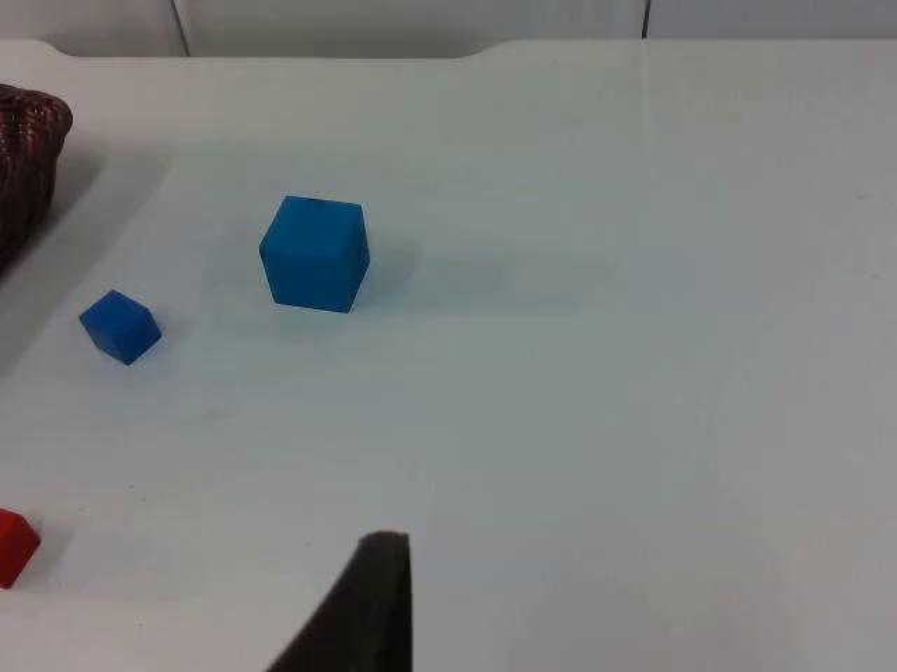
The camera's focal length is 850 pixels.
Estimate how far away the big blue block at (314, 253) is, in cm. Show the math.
Actual size ≈ 6.5 cm
Endpoints: (308, 305), (321, 201)
Apparent size = √((321 − 308)² + (305 − 201)²) = 105 px
Distance = focal length × actual size / apparent size = 850 × 6.5 / 105 = 52.6 cm
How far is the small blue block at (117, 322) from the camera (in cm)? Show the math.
Actual size ≈ 3.9 cm
Endpoints: (98, 300), (143, 352)
Apparent size = √((143 − 98)² + (352 − 300)²) = 69 px
Distance = focal length × actual size / apparent size = 850 × 3.9 / 69 = 48.0 cm
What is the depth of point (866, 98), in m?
0.653
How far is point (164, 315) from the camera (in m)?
0.542
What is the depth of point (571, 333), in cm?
51.5
